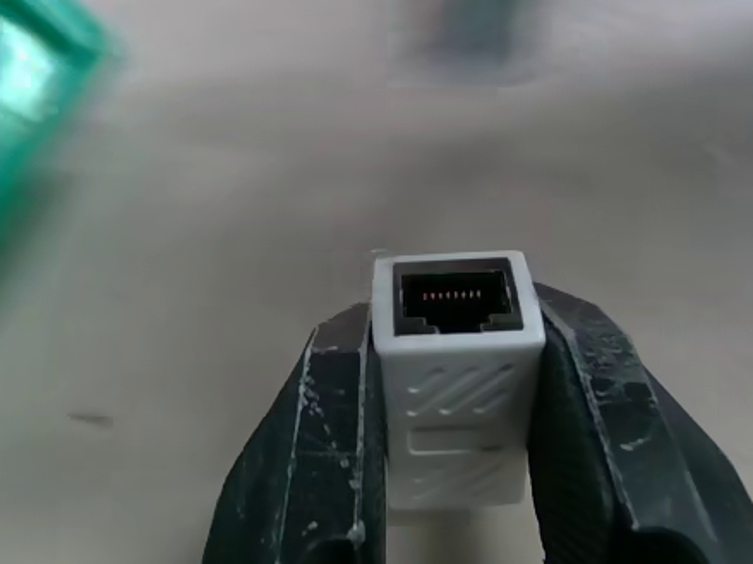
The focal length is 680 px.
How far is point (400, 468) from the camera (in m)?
0.091
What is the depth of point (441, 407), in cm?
8.4
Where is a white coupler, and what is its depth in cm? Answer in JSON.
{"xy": [457, 340], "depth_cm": 8.0}
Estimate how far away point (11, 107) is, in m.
0.133
